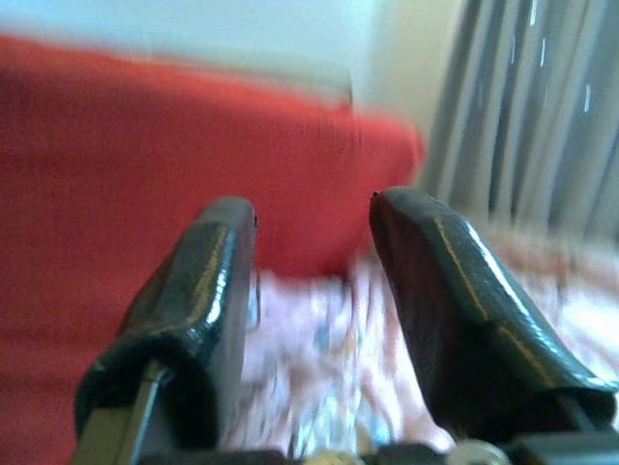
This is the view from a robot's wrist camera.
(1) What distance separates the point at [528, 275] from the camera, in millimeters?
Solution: 917 millimeters.
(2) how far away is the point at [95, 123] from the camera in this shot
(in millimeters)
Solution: 331 millimeters.
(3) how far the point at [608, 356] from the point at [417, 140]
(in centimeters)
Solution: 54.8 centimeters.
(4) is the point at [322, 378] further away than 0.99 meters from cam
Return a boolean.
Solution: False
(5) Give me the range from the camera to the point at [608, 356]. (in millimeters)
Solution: 683 millimeters.
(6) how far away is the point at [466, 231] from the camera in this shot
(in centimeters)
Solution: 6.8 centimeters.
